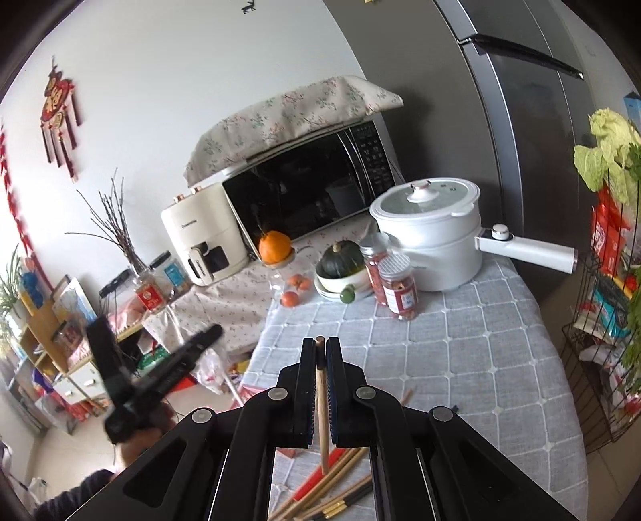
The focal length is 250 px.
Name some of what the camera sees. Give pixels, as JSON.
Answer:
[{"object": "dark sleeve", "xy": [76, 495]}]

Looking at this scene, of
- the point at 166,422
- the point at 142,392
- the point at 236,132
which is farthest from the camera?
the point at 236,132

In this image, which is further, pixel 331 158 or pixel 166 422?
pixel 331 158

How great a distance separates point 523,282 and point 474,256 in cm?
12.7

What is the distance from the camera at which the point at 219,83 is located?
0.65 meters

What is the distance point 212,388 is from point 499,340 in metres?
0.95

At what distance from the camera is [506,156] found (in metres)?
0.38

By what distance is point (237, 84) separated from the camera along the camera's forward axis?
67.2cm

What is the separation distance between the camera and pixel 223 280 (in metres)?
0.74

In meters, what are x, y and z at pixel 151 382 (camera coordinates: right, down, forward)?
(-0.149, 0.088, 0.164)

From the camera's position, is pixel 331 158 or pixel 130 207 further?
pixel 130 207

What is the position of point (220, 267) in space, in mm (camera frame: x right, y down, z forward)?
(-319, -44, 726)

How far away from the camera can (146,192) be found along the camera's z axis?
0.78 m

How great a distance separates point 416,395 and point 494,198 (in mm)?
516

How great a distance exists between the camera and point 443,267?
42.1cm

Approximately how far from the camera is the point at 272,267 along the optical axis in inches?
23.29

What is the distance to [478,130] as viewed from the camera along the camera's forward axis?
1.377ft

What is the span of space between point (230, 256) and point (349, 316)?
430 mm
